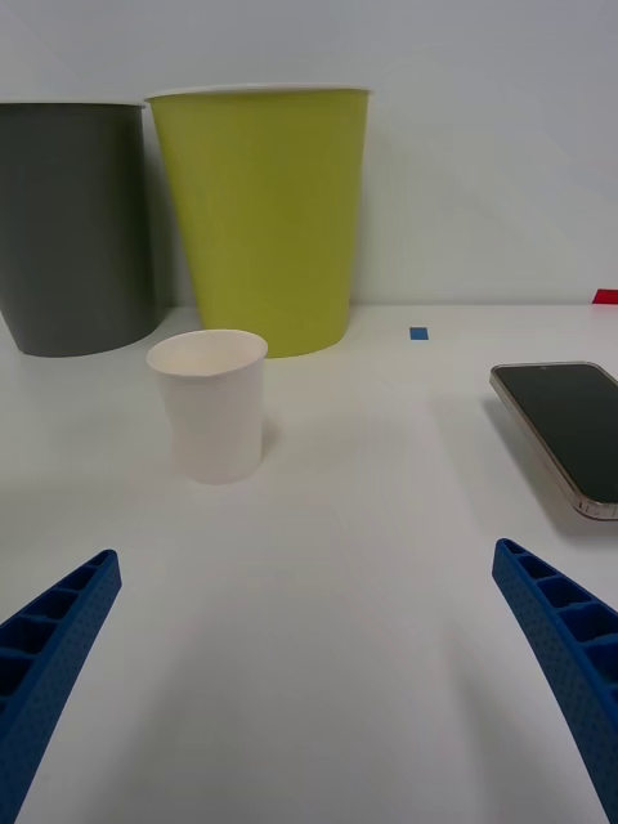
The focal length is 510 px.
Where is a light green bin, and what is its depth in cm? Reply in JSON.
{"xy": [264, 213], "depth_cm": 43.0}
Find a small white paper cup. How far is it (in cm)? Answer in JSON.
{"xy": [213, 406], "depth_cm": 28.8}
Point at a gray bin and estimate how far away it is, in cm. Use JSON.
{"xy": [71, 233], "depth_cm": 46.5}
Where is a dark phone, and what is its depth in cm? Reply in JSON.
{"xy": [567, 431], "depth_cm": 29.5}
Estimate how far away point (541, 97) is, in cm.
51.1
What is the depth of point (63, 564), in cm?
26.7
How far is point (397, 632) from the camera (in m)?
0.224
